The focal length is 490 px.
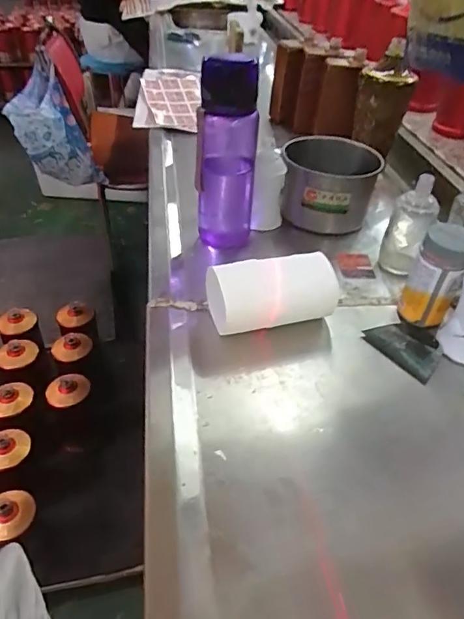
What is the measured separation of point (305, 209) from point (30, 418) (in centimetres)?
75.3

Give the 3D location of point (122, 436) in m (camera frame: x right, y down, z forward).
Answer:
(-0.242, 0.281, 1.086)

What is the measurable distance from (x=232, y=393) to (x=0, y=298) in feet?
4.647

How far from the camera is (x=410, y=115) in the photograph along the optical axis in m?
1.012

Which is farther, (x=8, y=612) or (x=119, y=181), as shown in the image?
(x=119, y=181)

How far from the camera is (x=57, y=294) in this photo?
1574mm

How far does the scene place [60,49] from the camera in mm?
1425

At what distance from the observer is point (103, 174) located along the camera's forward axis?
136.8cm

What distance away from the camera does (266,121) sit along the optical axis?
110.6cm

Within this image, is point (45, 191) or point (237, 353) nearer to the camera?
point (237, 353)

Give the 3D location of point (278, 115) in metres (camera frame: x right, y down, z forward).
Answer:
(0.102, -0.424, 1.076)

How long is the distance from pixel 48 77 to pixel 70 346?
818mm

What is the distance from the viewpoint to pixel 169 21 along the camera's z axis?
2.109 m

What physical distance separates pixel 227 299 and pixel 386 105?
52.2 centimetres

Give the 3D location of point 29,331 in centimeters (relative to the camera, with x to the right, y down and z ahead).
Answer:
(-47.9, 5.2, 116.2)

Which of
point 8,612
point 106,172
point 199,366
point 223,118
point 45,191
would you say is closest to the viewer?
point 8,612

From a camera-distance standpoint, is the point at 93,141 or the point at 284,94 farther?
the point at 93,141

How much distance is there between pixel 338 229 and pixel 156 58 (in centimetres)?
130.9

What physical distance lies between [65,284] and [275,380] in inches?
48.98

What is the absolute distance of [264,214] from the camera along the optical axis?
0.709m

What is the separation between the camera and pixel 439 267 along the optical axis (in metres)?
0.505

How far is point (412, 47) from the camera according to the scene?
440mm

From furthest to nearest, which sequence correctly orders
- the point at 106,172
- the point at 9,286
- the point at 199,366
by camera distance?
the point at 9,286 → the point at 106,172 → the point at 199,366
